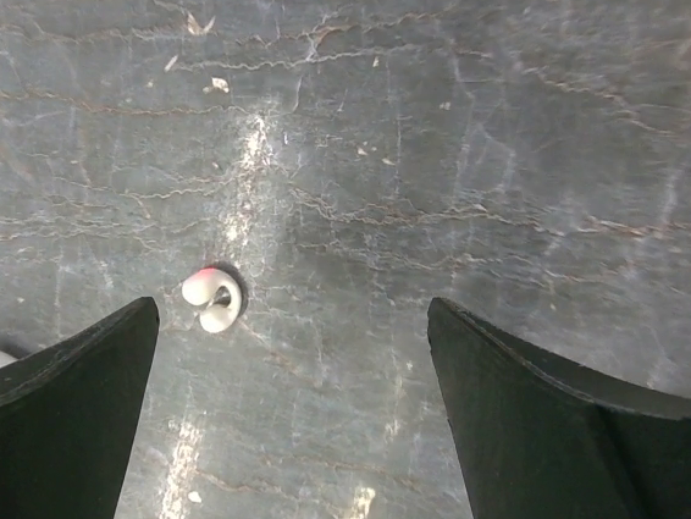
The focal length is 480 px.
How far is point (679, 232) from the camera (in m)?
0.16
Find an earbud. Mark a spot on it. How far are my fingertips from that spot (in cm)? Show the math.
Where the fingertips would meet: at (291, 310), depth: about 14.9 cm
Earbud: at (198, 291), depth: about 20.3 cm
Forward = object depth - fingertip depth = 20.3 - 14.9 = 5.4 cm
Right of the fingertips: about -4.0 cm
Down from the fingertips: about -0.1 cm
Distance = sqrt(forward^2 + right^2 + down^2) = sqrt(5.4^2 + (-4.0)^2 + (-0.1)^2) = 6.7 cm
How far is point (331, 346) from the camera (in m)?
0.21
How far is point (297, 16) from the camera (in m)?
0.18
